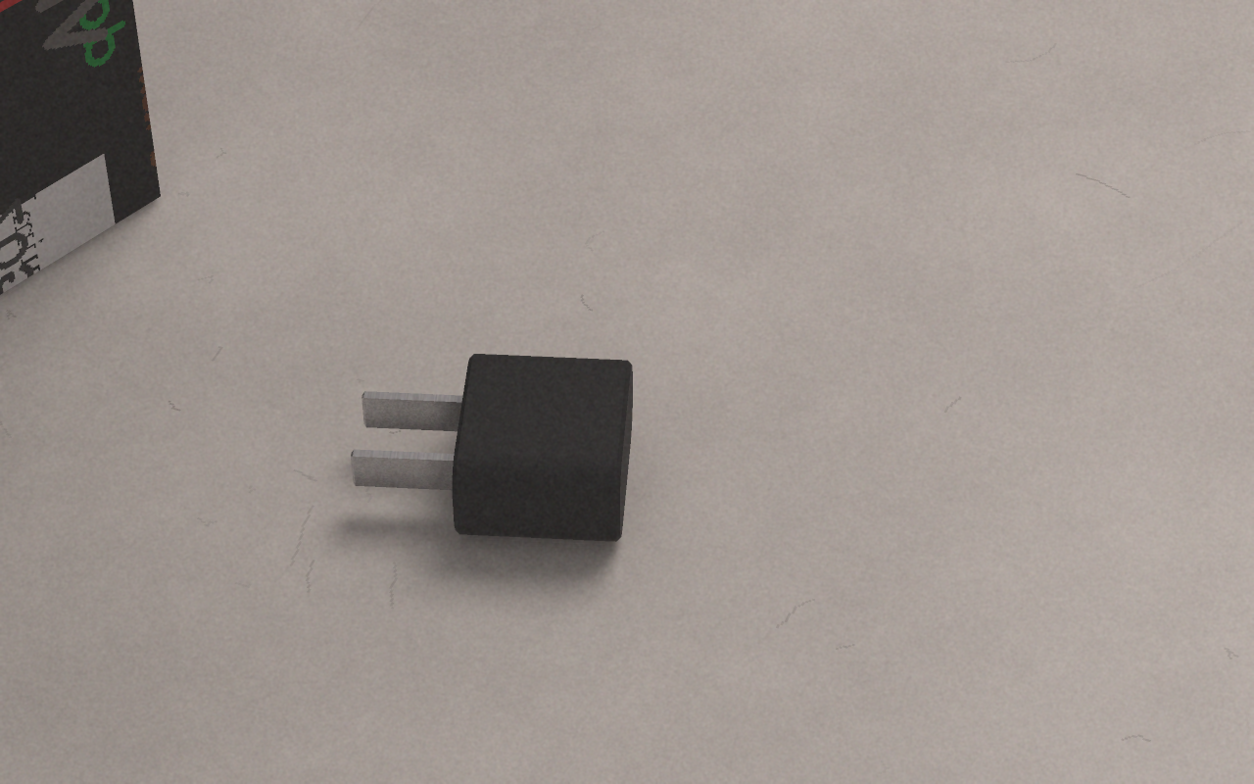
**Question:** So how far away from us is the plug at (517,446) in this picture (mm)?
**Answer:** Approx. 449 mm

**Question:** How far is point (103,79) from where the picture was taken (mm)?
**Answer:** Approx. 490 mm

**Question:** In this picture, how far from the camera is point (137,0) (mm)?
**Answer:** Approx. 557 mm

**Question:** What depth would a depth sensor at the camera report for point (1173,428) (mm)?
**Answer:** Approx. 474 mm

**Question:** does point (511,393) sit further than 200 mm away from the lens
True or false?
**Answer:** True

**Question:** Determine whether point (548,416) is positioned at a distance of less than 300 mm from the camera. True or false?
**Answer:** False

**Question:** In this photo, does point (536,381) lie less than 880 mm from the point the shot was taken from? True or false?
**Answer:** True

